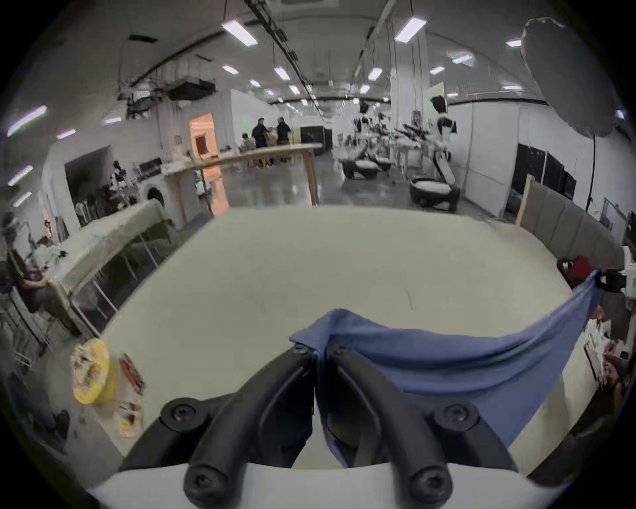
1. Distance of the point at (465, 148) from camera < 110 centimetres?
No
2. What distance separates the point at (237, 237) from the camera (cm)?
74.8 centimetres
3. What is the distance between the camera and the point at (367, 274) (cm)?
51.7 centimetres
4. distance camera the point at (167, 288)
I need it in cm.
49.4 centimetres
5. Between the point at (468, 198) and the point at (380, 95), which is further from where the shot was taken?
The point at (380, 95)
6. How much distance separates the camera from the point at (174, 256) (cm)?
65.8 centimetres
